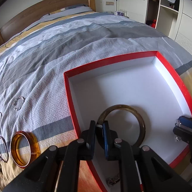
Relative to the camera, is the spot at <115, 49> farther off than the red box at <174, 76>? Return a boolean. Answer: true
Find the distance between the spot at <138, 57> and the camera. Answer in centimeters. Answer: 16.0 centimeters
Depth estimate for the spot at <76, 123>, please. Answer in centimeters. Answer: 10.6 centimeters
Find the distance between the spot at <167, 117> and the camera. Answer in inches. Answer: 4.9 inches
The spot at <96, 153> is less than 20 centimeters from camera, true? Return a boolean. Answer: true
